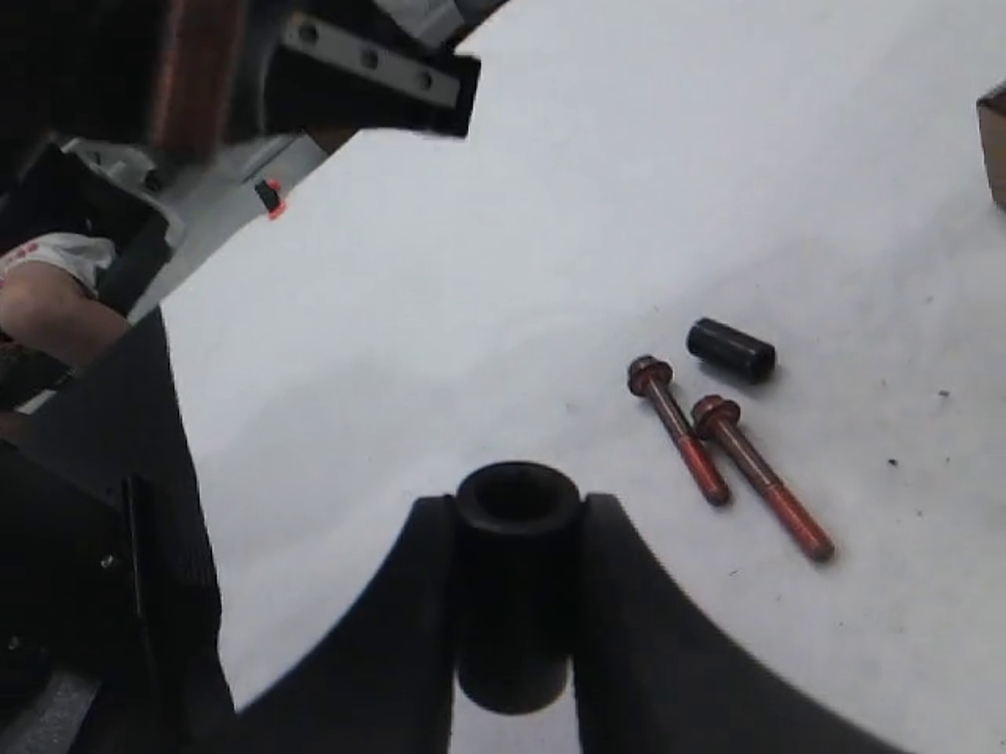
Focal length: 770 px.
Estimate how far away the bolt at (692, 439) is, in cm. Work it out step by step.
Actual span ~ 7.0 cm
Endpoints: (637, 360), (730, 492)
Span in the image = sqrt((730 - 637)**2 + (492 - 360)**2) = 161 px
Depth = focal length * actual span / span in the image = 770 * 7.0 / 161 = 33.5 cm
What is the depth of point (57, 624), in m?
0.45
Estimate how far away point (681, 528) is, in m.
0.30
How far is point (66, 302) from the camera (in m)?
1.45
